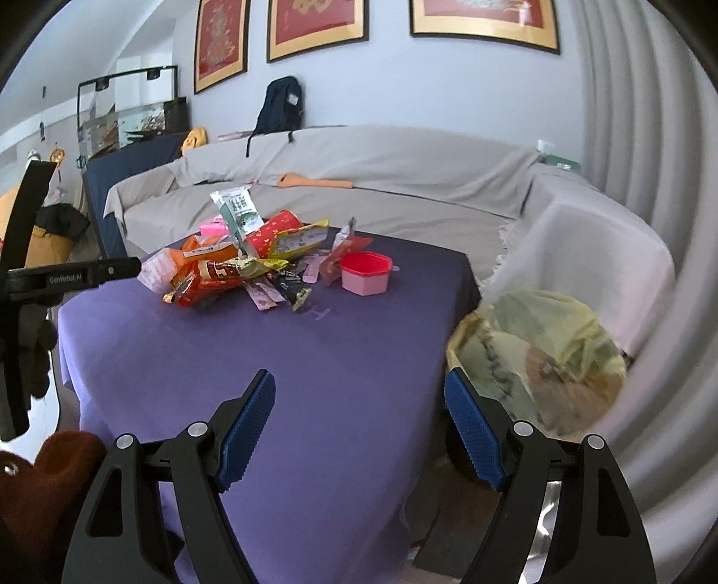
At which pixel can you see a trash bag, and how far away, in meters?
(539,355), 0.233 meters

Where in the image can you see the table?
[278,369]

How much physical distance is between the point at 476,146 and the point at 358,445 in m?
1.047

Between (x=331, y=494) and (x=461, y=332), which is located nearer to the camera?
(x=331, y=494)

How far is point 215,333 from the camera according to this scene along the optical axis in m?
0.273

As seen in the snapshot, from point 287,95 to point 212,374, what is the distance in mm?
1543

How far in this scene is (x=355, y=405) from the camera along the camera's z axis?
0.209m

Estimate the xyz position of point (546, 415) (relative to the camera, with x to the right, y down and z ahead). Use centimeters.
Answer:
(18.0, 10.9, 20.6)

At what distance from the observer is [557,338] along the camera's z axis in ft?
1.012

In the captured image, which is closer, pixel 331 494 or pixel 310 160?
pixel 331 494

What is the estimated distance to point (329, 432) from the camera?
0.186 m

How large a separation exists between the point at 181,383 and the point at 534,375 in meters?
0.332

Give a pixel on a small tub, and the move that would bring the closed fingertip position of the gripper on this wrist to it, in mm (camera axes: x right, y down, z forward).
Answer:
(365, 273), offset (5, -70, 201)

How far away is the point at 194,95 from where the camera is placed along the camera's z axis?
5.105 ft

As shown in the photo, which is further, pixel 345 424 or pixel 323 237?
pixel 323 237

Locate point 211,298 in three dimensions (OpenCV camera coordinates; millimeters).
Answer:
(-182, -5, 306)

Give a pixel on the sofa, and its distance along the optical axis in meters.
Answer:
(394,180), 1.036 meters

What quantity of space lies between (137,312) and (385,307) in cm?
34.1

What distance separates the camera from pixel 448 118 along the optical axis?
1.014 meters

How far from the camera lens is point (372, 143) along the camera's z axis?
102.6 cm

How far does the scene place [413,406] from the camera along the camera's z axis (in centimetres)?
20.9
